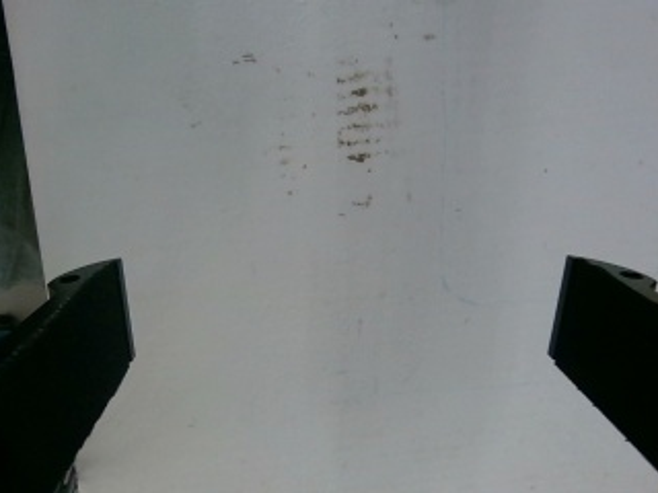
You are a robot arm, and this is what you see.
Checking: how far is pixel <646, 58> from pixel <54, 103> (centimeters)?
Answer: 42.2
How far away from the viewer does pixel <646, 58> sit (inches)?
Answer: 13.3
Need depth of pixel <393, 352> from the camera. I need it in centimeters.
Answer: 36.3
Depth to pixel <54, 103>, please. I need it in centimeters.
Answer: 29.4
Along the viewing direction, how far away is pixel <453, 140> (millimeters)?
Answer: 333
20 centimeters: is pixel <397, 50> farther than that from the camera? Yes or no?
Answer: Yes
